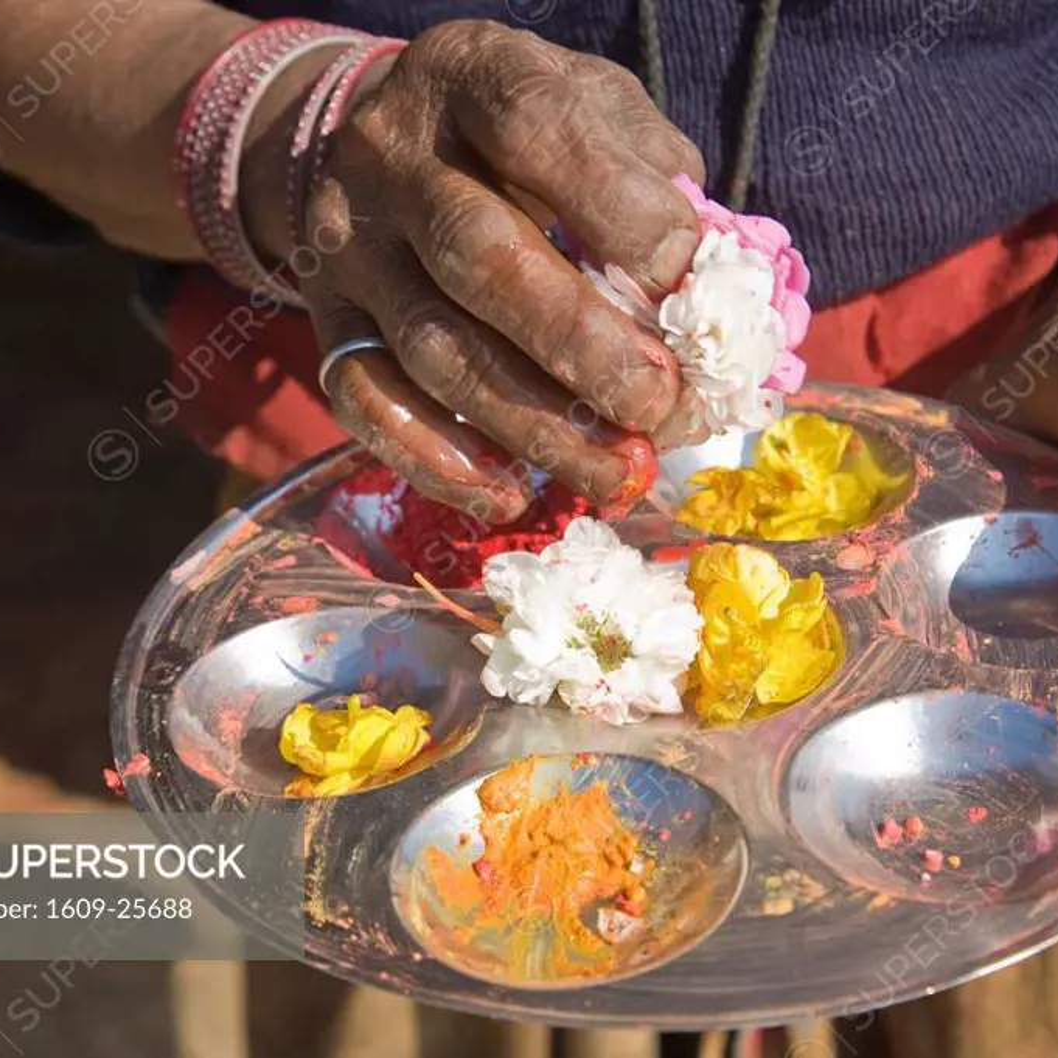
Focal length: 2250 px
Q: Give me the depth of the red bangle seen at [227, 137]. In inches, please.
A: It's roughly 20.3 inches from the lens.
